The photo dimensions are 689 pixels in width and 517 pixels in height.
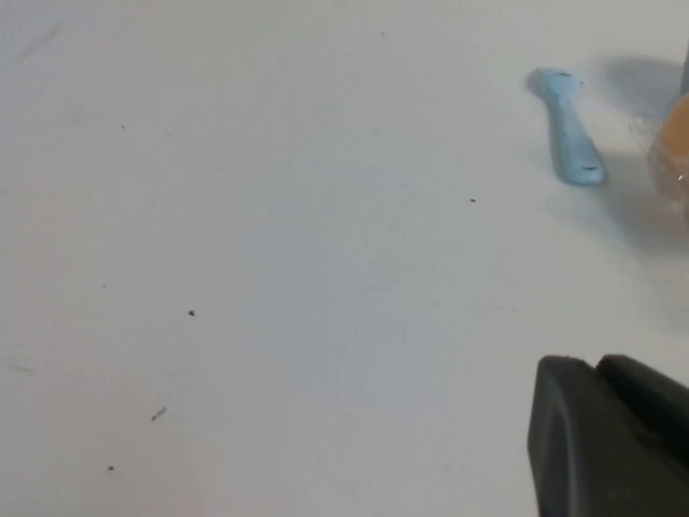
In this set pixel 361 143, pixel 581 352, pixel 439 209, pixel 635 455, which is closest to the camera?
pixel 635 455

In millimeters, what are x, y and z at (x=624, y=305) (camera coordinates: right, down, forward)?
(137, 20, 325)

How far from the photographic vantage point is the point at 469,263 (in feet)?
1.112

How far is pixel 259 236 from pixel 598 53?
393 millimetres

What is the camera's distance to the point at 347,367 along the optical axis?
0.910 feet

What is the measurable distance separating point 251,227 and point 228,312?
0.065m

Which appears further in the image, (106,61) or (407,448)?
(106,61)

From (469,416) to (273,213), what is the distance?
15.6 cm

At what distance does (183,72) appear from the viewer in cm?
47.5

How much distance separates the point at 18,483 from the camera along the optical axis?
0.741 ft

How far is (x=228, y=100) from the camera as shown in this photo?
45.0cm

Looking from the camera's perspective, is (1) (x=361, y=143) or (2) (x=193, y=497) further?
(1) (x=361, y=143)

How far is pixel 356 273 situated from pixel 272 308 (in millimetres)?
49

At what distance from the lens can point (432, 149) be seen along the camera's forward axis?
0.425 metres

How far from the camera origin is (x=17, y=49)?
480mm

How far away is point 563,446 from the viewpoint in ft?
0.337

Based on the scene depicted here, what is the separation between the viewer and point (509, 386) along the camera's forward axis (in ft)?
0.912

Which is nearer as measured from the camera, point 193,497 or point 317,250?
point 193,497

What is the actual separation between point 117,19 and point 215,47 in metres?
0.093

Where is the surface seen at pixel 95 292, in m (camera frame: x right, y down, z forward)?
(-0.114, 0.013, 0.299)

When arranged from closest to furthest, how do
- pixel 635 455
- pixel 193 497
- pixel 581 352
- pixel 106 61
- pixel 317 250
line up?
pixel 635 455, pixel 193 497, pixel 581 352, pixel 317 250, pixel 106 61

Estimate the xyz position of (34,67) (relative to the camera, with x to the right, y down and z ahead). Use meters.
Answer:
(-0.217, -0.138, 0.461)

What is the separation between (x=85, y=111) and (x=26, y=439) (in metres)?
0.250
